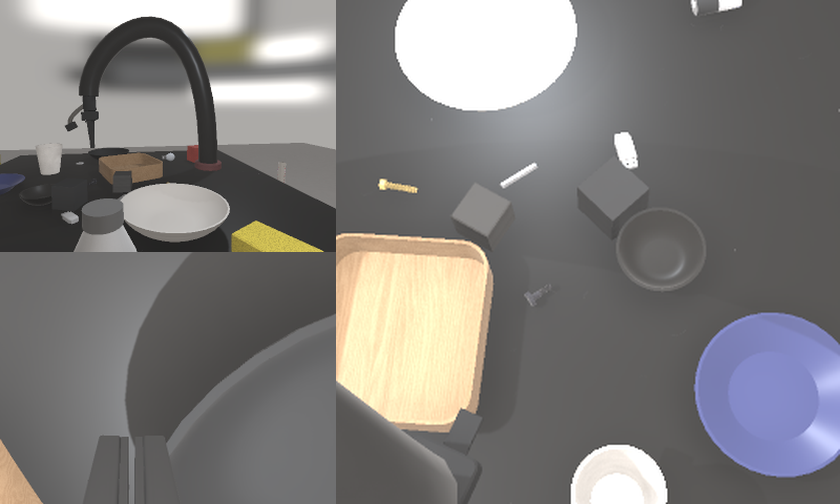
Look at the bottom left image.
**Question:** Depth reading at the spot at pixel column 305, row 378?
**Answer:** ~145 mm

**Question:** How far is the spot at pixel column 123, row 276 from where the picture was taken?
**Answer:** ~127 mm

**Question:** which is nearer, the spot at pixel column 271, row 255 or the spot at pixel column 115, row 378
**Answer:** the spot at pixel column 271, row 255

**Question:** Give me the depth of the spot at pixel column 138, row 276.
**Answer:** ~127 mm

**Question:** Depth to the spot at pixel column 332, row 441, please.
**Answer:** ~162 mm

